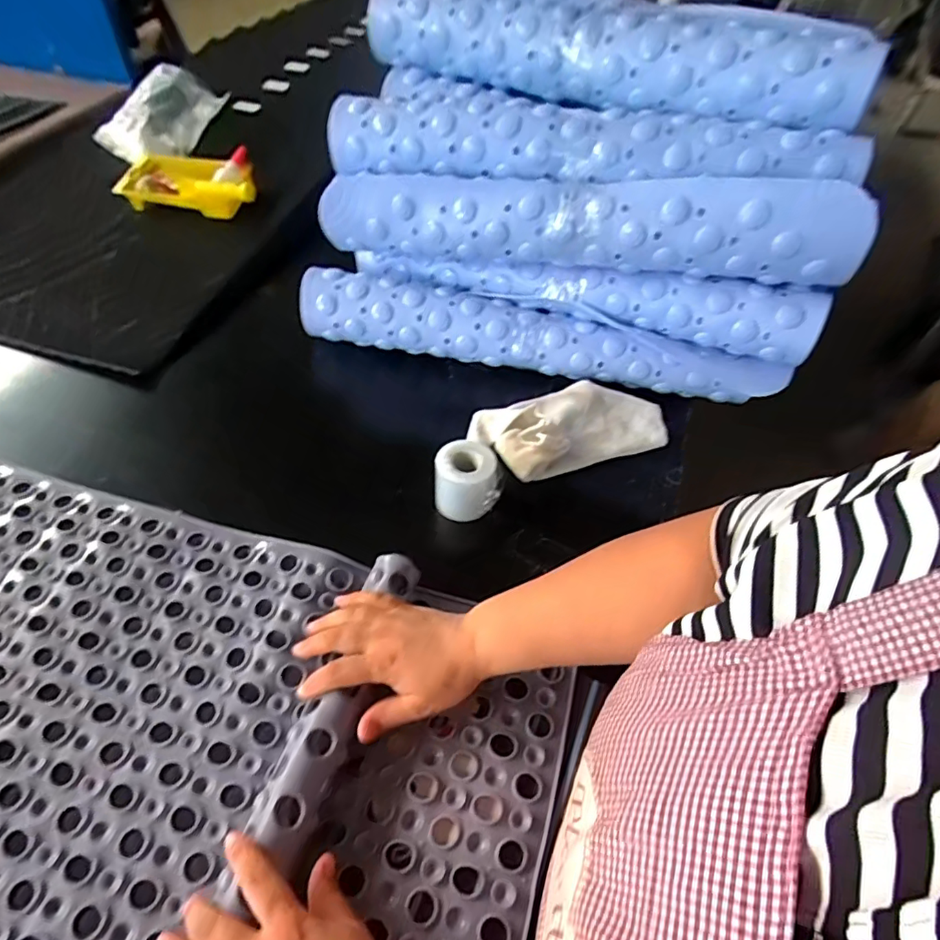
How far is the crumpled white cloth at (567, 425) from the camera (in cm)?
68.4
